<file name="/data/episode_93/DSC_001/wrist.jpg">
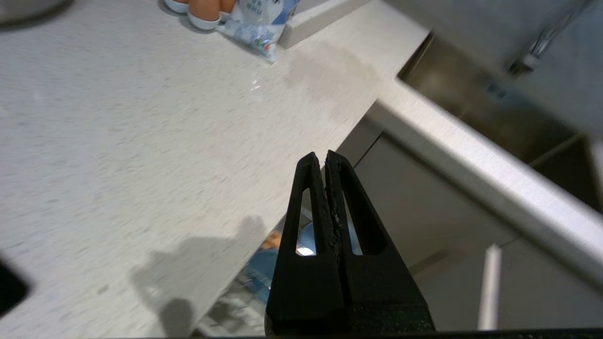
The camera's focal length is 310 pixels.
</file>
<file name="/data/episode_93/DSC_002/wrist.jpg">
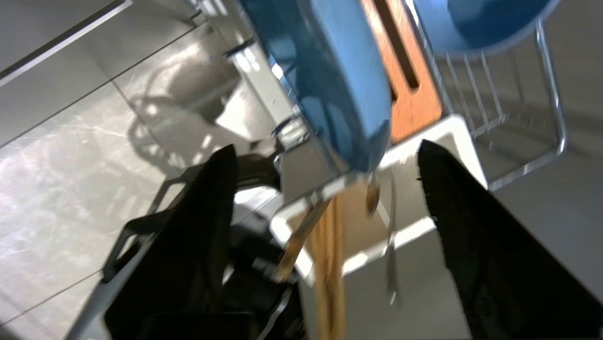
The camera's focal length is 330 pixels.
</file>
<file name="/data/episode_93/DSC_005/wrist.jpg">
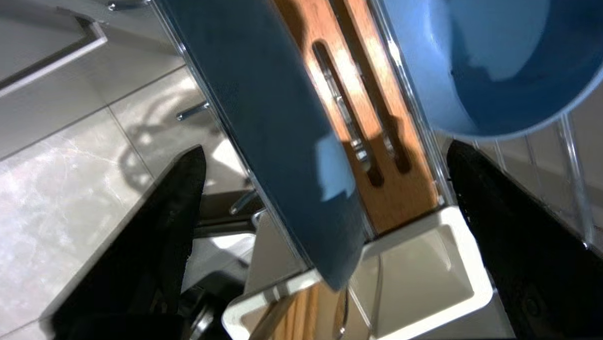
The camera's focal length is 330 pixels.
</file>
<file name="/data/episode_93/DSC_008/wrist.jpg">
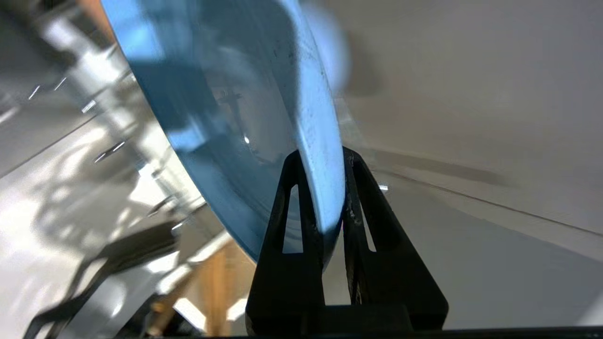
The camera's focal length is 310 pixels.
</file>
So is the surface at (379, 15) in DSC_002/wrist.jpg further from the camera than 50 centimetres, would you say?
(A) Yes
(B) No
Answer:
(B) No
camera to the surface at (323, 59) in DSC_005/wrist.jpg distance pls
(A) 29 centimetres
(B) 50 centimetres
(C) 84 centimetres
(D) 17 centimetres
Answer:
(D) 17 centimetres
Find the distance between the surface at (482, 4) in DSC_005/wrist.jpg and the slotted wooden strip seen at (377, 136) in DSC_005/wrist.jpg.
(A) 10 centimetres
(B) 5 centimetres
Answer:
(A) 10 centimetres
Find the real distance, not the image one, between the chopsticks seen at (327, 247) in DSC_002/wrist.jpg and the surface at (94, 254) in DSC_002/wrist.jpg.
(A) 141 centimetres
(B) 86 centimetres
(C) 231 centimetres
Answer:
(B) 86 centimetres
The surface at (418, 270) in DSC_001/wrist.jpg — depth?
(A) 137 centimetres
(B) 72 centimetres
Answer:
(B) 72 centimetres
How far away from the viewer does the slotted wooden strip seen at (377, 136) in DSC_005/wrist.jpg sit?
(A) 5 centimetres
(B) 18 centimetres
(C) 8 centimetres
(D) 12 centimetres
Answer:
(B) 18 centimetres
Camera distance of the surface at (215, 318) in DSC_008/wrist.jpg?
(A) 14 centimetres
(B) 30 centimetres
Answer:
(B) 30 centimetres
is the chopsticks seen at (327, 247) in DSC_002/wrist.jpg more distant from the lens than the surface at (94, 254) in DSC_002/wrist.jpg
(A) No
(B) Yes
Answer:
(A) No
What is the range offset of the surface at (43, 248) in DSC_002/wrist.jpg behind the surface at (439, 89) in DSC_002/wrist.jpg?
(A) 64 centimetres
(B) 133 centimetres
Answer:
(A) 64 centimetres
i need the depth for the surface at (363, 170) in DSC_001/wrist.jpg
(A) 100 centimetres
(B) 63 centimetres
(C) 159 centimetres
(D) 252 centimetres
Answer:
(B) 63 centimetres
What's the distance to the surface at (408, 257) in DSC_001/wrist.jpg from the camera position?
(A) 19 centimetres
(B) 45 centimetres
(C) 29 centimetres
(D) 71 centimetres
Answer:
(D) 71 centimetres
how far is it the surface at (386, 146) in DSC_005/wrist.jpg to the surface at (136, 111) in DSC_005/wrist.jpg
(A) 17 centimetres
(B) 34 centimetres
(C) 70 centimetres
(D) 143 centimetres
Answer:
(C) 70 centimetres
